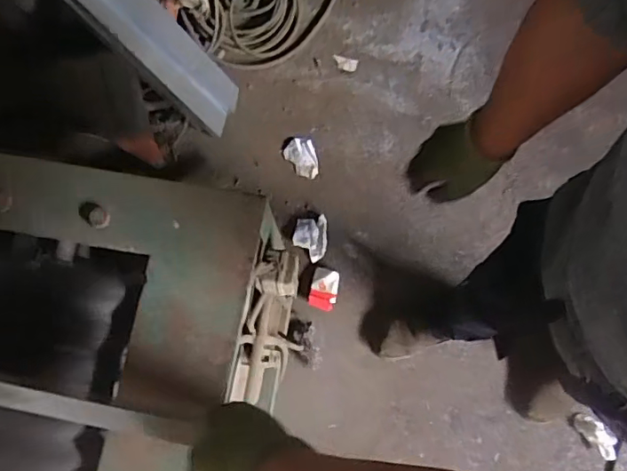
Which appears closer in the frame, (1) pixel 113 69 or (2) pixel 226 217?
(2) pixel 226 217

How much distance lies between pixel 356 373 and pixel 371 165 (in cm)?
55.2

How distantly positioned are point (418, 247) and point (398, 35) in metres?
0.625

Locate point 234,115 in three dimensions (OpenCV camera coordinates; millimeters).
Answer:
(-214, -328, 1498)

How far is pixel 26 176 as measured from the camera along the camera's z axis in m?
0.702

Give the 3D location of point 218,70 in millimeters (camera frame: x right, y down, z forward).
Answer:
(-257, -447, 1489)

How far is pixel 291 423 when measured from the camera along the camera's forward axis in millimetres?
1325

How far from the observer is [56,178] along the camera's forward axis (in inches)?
27.59

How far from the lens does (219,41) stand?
5.084ft

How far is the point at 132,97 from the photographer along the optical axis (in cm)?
142.6

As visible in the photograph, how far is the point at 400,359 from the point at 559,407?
0.385 metres

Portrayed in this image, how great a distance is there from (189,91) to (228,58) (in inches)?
8.05

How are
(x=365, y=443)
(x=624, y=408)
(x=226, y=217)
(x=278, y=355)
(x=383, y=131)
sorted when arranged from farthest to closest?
(x=383, y=131), (x=365, y=443), (x=278, y=355), (x=226, y=217), (x=624, y=408)

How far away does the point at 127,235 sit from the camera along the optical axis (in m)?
0.687

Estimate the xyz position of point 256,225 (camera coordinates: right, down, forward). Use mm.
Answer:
(-72, -13, 688)

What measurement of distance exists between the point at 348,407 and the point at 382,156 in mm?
664

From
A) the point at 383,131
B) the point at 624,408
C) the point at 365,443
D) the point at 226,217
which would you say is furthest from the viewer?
the point at 383,131

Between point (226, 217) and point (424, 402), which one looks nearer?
point (226, 217)

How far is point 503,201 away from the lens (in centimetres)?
144.2

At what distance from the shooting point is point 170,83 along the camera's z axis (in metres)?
1.362

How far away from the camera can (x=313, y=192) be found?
1.476 meters

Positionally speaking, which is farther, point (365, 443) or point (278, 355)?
point (365, 443)

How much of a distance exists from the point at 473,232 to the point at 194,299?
0.953 m
